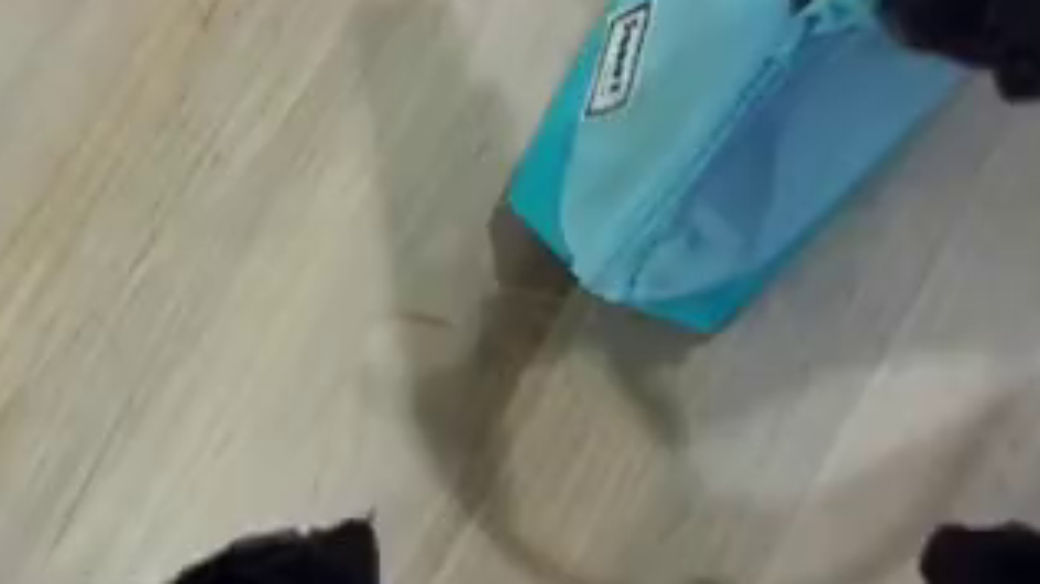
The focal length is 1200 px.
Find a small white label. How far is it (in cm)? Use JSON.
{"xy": [615, 74], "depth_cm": 33.6}
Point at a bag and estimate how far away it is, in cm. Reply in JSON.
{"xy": [741, 100], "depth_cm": 28.3}
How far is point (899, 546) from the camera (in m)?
0.354
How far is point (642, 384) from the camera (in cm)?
36.3
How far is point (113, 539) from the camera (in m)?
0.353
